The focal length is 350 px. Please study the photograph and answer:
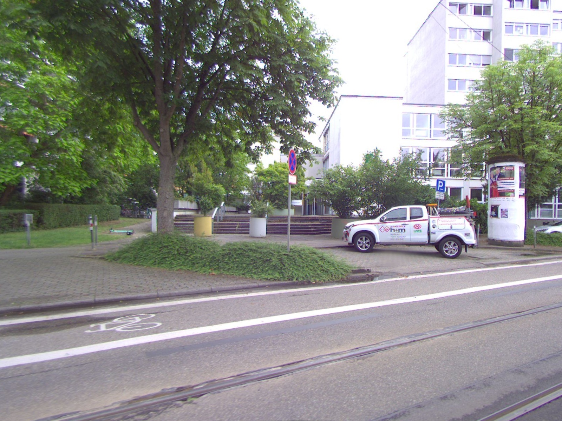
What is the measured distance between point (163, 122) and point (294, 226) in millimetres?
12425

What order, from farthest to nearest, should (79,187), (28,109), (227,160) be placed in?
(79,187), (28,109), (227,160)

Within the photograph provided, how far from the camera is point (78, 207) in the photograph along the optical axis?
70.5 ft

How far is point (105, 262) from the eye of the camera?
8.95 metres

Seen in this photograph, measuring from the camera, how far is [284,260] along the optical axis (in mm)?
8199

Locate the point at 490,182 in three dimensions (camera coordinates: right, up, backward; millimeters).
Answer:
(10225, 1304, -16351)

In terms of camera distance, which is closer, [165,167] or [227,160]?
[165,167]

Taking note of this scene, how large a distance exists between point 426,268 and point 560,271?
347 centimetres

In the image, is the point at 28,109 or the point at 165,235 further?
the point at 28,109

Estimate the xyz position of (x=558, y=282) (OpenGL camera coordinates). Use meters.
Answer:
(6.32, -1.58, -7.54)

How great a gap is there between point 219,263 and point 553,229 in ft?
65.9

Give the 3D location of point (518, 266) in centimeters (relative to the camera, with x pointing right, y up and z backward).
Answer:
(705, -161, -989)

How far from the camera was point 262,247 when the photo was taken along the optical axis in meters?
8.70

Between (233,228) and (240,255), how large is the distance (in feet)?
39.3

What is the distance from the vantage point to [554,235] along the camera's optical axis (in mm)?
17156

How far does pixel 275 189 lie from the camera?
2546 centimetres

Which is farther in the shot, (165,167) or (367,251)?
(367,251)

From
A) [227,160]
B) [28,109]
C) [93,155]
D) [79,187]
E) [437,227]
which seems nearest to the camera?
[437,227]

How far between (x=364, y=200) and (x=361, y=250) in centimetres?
575

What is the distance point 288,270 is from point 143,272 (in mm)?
3289

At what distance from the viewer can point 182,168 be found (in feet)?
111

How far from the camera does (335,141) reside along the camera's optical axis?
3346 cm

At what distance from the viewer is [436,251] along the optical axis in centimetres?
1324
